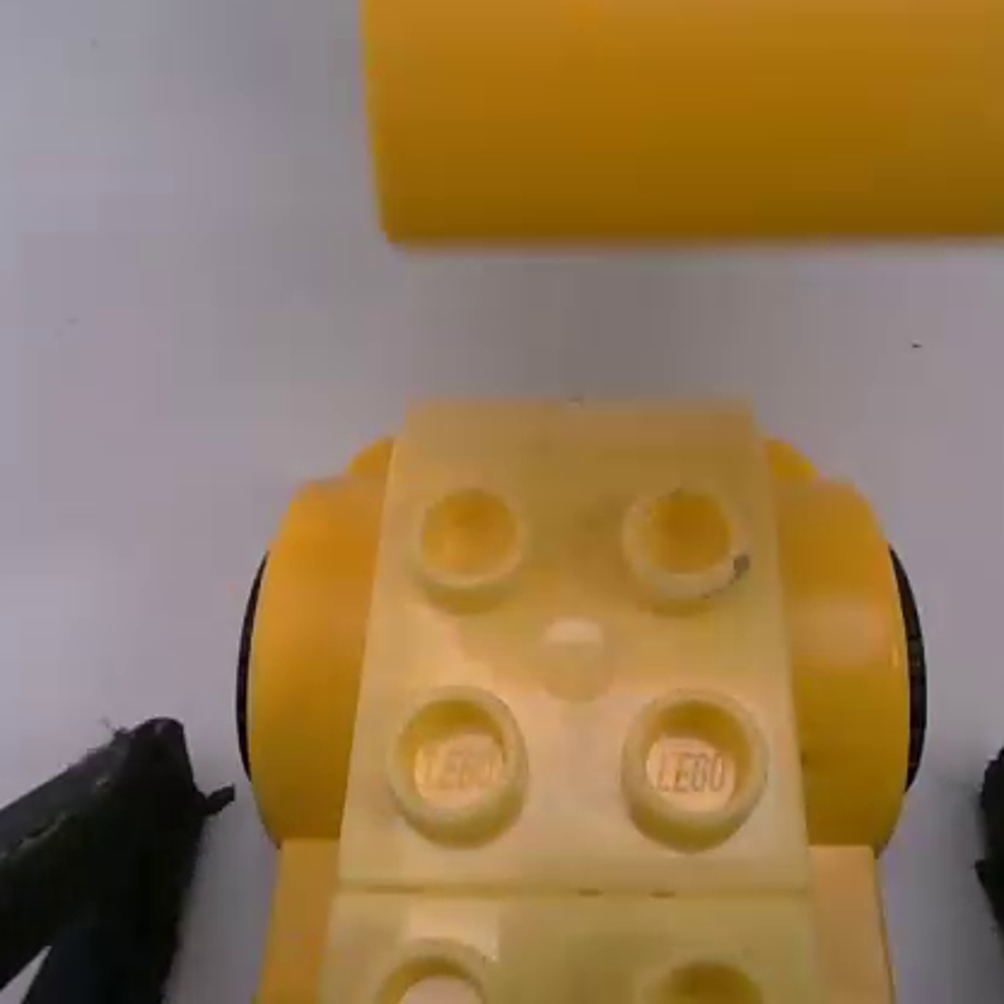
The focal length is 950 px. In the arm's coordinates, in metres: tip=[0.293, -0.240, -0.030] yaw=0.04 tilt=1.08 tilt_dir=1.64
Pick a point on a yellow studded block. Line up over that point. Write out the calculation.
Yellow studded block: pixel (578, 725)
Spot straight below the gripper: (585, 775)
Gap right in the image ≈ 0.001 m
Gap up in the image ≈ -0.004 m
Image right, in the arm's axes = (cos(yaw), sin(yaw)) = (cos(0.04), sin(0.04)) = (0.999, 0.040)
Image up, in the arm's axes = (-sin(yaw), cos(yaw)) = (-0.040, 0.999)
Move = gap right * image right + gap up * image up = 0.001 * (0.999, 0.040) + (-0.004) * (-0.040, 0.999) = (0.001, -0.004) m
Goal = tip + move = (0.293, -0.240) + (0.001, -0.004) = (0.294, -0.244) m
Length of the move = sqrt(0.001^2 + (-0.004)^2) = 0.004 m
Lined up to begin with (within 0.02 m)? 0.004 < 0.02, so yes
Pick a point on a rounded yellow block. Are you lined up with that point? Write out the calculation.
Rounded yellow block: pixel (648, 44)
Spot straight below the gripper: (585, 775)
Gap right in the image ≈ 0.008 m
Gap up in the image ≈ 0.017 m
Image right, in the arm's axes = (cos(yaw), sin(yaw)) = (cos(0.04), sin(0.04)) = (0.999, 0.040)
Image up, in the arm's axes = (-sin(yaw), cos(yaw)) = (-0.040, 0.999)
Move = gap right * image right + gap up * image up = 0.008 * (0.999, 0.040) + 0.017 * (-0.040, 0.999) = (0.007, 0.017) m
Goal = tip + move = (0.293, -0.240) + (0.007, 0.017) = (0.300, -0.223) m
Length of the move = sqrt(0.007^2 + 0.017^2) = 0.018 m
Lined up (within 0.02 m)? 0.018 < 0.02, so yes
